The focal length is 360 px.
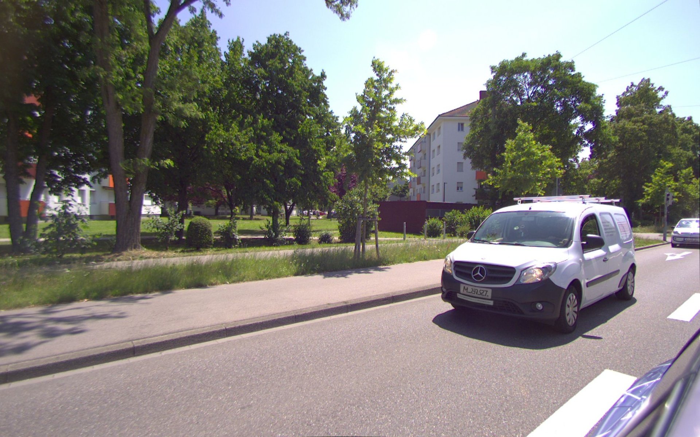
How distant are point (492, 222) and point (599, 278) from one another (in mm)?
1737

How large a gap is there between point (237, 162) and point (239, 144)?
114 cm

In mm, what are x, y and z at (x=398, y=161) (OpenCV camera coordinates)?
(1588, -1516, 10793)

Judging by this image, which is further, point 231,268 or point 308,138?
point 308,138

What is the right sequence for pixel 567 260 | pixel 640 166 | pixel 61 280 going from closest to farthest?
pixel 567 260, pixel 61 280, pixel 640 166

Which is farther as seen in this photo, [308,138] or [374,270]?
[308,138]

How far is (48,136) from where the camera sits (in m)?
12.7

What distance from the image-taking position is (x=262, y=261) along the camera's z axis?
8.50 meters

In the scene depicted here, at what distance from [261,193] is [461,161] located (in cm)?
4049

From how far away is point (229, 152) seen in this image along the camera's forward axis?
14.6 metres

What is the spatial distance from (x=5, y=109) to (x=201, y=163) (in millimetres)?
7768

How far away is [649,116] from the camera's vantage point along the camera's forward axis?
1534 inches

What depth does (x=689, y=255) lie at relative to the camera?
553 inches

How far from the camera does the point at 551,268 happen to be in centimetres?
465

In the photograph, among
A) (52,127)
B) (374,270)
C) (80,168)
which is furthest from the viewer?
(80,168)

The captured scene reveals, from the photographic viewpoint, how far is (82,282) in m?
6.05

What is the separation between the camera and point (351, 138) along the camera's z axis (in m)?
10.4

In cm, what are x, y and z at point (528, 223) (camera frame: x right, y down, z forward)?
(333, 15, 659)

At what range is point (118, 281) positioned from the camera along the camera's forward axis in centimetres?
632

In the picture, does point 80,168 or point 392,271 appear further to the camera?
point 80,168

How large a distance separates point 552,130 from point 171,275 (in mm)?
28969

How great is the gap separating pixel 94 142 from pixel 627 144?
4718 centimetres

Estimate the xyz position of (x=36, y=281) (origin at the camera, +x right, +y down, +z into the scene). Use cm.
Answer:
(-519, 109, 608)
